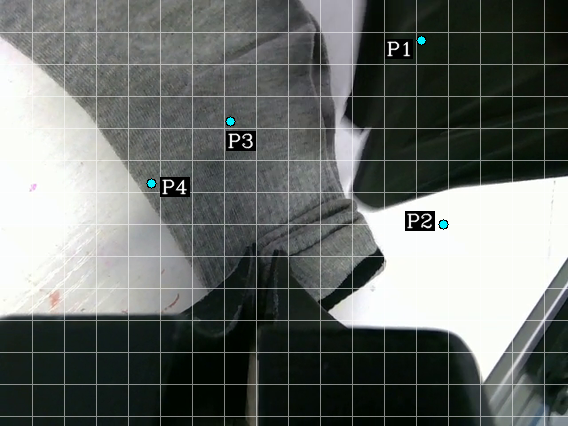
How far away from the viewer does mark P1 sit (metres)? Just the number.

0.068

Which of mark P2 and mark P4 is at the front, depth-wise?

mark P4

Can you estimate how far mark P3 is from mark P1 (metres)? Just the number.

0.091

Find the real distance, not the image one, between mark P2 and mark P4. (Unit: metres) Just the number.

0.171

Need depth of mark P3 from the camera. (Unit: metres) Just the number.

0.145

